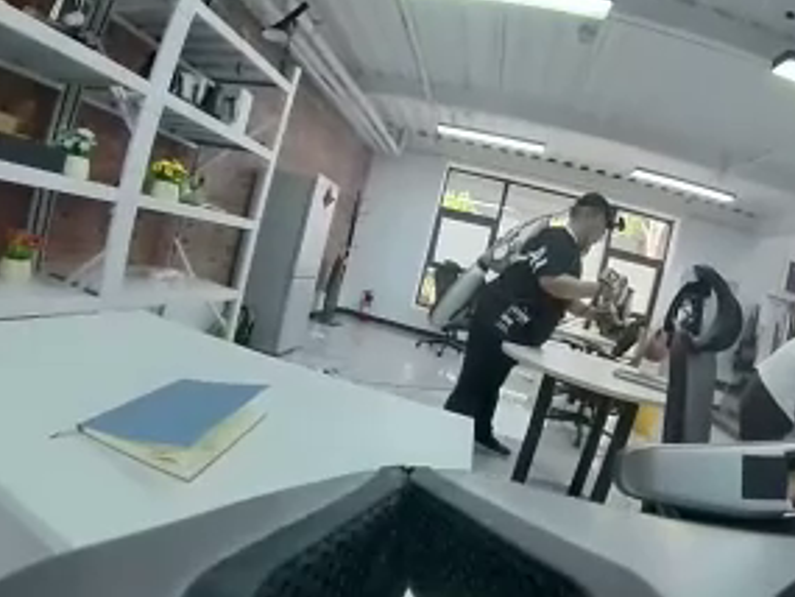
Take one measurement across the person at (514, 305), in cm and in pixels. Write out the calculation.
Physical span ≈ 42.8 cm
Opposite edges: (482, 287), (554, 329)
Apparent span = √((554 − 482)² + (329 − 287)²) = 83 px
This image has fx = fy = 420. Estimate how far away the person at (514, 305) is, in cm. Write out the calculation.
Depth = focal length × physical span ÷ apparent span = 420 × 42.8 ÷ 83 = 216.6 cm
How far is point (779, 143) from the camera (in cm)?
299.5
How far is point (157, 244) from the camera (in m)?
2.463
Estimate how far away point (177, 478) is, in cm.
36.9
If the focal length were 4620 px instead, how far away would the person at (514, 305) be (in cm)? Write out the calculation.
Depth = focal length × physical span ÷ apparent span = 4620 × 42.8 ÷ 83 = 2382.4 cm
